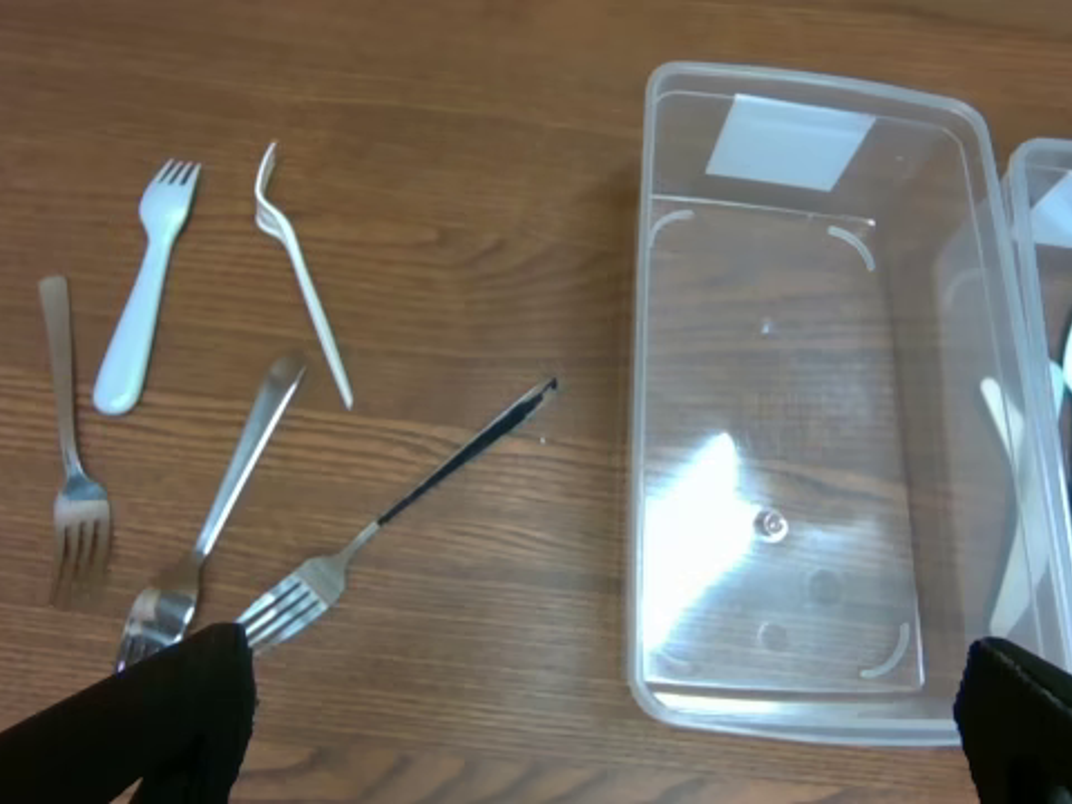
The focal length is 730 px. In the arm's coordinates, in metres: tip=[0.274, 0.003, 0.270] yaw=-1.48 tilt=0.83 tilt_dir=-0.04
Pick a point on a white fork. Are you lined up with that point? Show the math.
White fork: at (141, 291)
Where the gripper would land if lowered straight down: (526, 673)
Gap right in the picture ≈ -0.217 m
Gap up in the picture ≈ 0.193 m
Picture right, in the arm's axes = (cos(yaw), sin(yaw)) = (cos(-1.48), sin(-1.48)) = (0.091, -0.996)
Picture up, in the arm's axes = (-sin(yaw), cos(yaw)) = (0.996, 0.091)
Move = gap right · picture right + gap up · picture up = -0.217 · (0.091, -0.996) + 0.193 · (0.996, 0.091) = (0.172, 0.234) m
New position = tip + move = (0.274, 0.003) + (0.172, 0.234) = (0.446, 0.237) m
Length of the move = √(0.172² + 0.234²) = 0.290 m
Lined up (within 0.02 m)? 0.290 ≥ 0.02, so no
